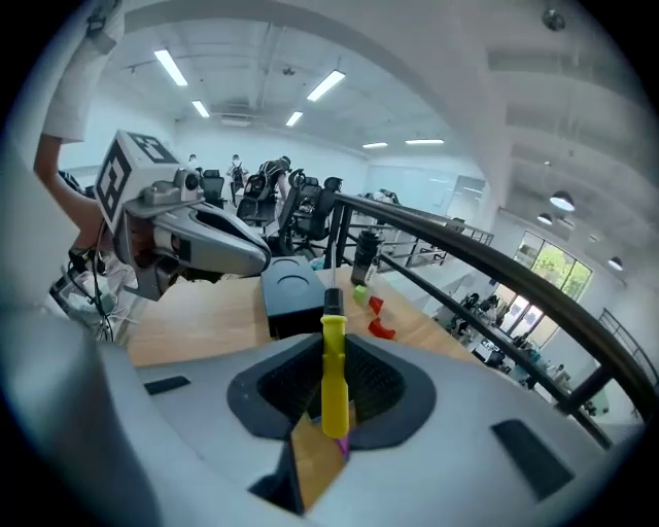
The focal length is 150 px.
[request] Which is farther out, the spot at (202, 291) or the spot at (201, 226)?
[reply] the spot at (202, 291)
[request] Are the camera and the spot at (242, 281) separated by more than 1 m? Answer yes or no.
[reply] no
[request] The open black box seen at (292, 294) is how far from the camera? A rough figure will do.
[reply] 0.35 m
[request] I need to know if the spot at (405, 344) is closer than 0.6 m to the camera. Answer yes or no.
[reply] yes
